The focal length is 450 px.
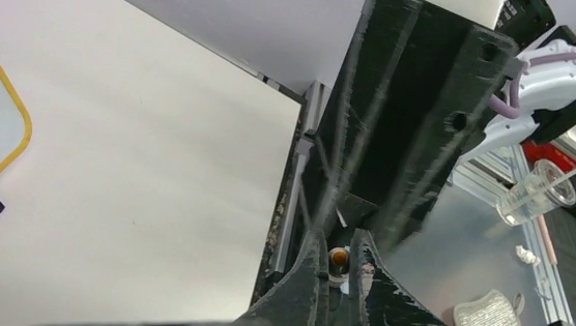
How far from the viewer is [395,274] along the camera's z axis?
1.937 feet

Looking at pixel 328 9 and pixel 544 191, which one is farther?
pixel 544 191

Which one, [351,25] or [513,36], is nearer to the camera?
[513,36]

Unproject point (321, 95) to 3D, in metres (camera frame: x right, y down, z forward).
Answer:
(0.059, -0.112, 0.757)

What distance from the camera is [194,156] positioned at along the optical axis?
1.785 feet

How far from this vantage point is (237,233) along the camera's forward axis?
0.51 m

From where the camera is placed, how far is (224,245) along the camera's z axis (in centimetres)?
49.2

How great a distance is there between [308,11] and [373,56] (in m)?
0.53

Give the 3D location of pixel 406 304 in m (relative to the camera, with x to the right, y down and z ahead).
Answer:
(0.022, 0.027, 0.081)

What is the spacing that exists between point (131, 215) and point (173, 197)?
0.05 meters

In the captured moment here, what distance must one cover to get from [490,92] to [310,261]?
0.12 m

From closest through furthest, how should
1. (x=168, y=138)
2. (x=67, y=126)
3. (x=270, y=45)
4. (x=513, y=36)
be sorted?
(x=513, y=36) → (x=67, y=126) → (x=168, y=138) → (x=270, y=45)

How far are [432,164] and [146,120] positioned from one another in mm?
417

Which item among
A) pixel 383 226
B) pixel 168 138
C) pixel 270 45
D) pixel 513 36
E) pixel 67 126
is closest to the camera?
pixel 383 226

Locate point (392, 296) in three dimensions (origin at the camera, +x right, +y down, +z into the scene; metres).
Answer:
(0.021, 0.027, 0.086)

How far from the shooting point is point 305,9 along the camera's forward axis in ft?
2.26

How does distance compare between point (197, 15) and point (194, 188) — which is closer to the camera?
point (194, 188)

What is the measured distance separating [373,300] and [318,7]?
655 millimetres

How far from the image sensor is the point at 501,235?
794mm

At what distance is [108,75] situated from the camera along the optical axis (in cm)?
55.3

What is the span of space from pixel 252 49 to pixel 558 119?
47.7cm

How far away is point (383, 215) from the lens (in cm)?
17.1

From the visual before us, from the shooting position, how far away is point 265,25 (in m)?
0.72
